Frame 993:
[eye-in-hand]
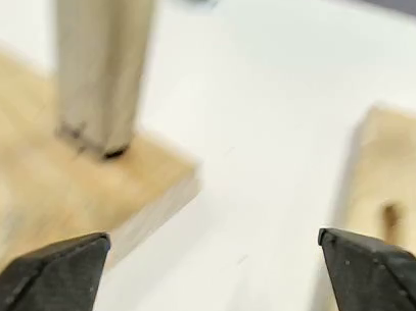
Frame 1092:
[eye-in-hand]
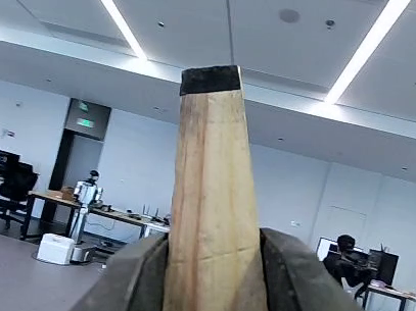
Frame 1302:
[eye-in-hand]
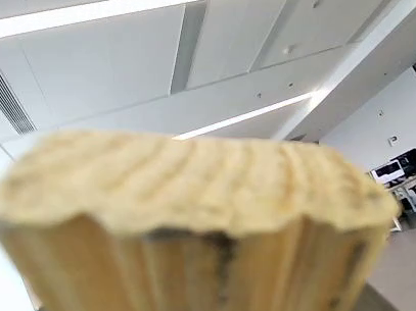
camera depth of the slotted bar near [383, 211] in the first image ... 178 millimetres
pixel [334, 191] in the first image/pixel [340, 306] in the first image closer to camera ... pixel [340, 306] in the first image
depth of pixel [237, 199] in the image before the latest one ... 91 millimetres
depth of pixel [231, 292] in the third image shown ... 47 millimetres
